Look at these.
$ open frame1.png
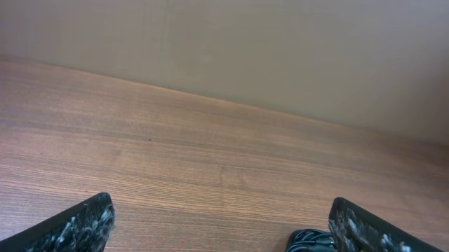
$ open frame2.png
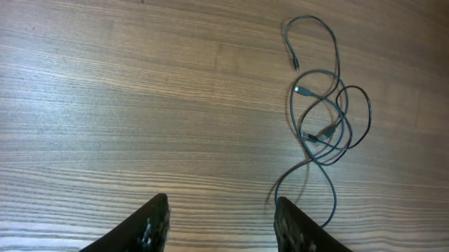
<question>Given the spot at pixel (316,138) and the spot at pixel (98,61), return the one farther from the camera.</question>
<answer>spot at pixel (316,138)</answer>
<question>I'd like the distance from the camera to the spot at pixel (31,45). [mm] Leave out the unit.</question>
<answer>306</answer>
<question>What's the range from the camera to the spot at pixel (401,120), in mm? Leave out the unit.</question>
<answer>497</answer>
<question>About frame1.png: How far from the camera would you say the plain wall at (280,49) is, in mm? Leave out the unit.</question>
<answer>591</answer>
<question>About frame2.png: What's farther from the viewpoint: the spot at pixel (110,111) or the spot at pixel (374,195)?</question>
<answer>spot at pixel (374,195)</answer>
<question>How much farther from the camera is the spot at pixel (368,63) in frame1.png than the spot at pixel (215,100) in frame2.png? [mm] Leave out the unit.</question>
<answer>252</answer>
